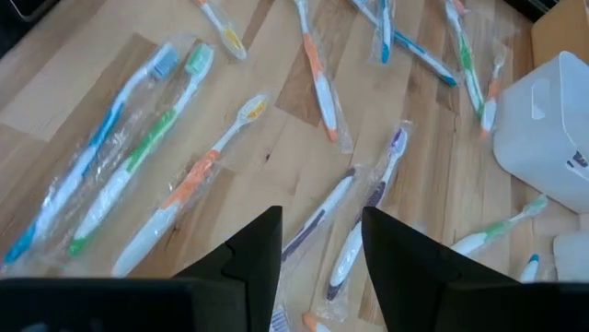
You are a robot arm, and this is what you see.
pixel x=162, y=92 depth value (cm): 23.7
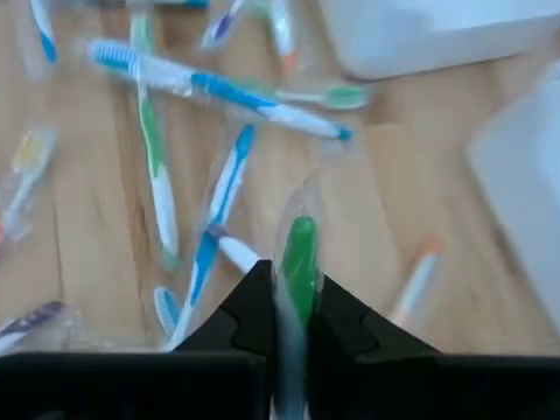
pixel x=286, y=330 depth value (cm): 8.0
